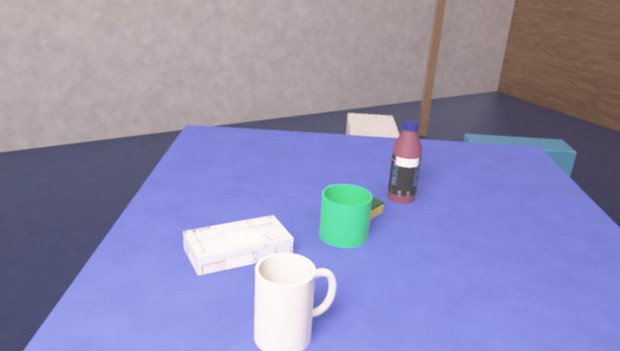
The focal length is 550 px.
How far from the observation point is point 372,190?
1103 millimetres

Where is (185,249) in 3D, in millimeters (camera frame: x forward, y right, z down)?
(853, -191, 113)

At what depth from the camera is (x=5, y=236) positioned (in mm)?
2197

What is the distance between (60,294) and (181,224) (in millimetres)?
1178

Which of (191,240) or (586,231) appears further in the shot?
(586,231)

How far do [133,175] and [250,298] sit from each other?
2.193 m

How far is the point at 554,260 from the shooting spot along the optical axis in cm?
89.8

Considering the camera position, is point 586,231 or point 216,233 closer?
point 216,233

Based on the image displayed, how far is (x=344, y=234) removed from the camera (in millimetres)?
887

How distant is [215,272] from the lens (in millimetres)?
813

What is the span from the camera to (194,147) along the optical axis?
4.140ft

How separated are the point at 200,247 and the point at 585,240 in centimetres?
65.8

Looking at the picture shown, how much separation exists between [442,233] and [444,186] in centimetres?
20.4

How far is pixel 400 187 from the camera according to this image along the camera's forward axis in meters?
1.043

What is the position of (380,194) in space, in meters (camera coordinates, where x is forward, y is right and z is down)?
(1.088, 0.139, 0.037)

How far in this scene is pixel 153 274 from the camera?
0.801 metres

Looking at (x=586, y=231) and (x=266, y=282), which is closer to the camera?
(x=266, y=282)

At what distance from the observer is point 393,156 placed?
1036mm

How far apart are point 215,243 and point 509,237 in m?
0.505

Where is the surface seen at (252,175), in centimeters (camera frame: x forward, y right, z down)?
(113.5, -11.8, 0.1)

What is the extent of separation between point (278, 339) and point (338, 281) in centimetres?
17.9

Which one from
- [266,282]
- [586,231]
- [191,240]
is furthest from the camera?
[586,231]

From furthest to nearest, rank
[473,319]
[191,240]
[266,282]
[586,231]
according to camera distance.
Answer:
[586,231] > [191,240] > [473,319] > [266,282]
